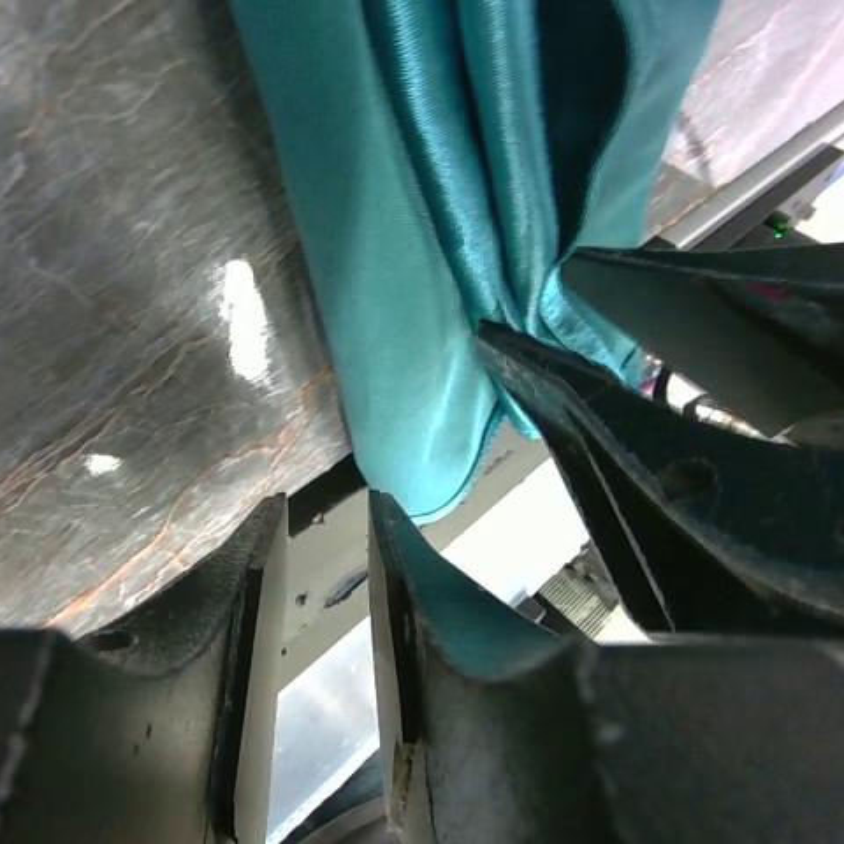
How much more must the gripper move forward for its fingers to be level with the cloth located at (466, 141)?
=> 2.8 centimeters.
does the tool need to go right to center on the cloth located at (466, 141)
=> Yep.
